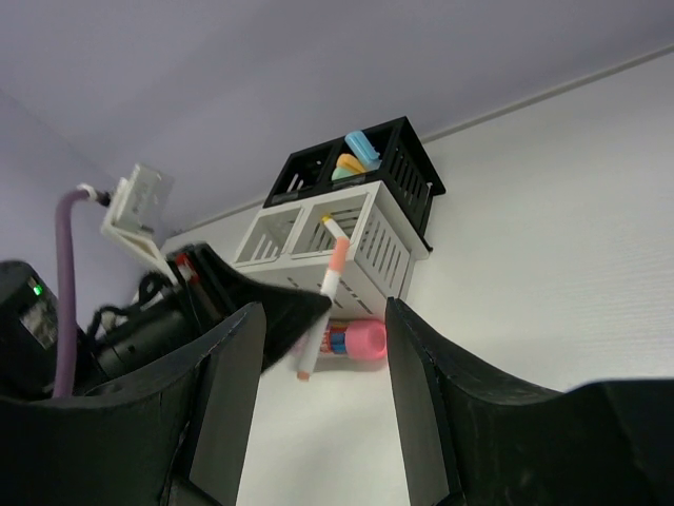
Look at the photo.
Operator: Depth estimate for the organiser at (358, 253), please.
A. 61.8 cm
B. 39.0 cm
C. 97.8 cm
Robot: B.
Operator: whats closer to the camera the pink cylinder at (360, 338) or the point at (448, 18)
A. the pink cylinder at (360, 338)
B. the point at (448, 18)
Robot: A.
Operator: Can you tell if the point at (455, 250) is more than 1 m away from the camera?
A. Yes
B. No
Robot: B.
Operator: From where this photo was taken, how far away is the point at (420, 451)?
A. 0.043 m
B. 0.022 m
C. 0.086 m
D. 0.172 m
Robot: C.
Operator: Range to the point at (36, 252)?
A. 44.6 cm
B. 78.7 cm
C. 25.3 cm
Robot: B.
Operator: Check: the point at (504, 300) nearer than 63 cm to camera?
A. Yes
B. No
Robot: A.
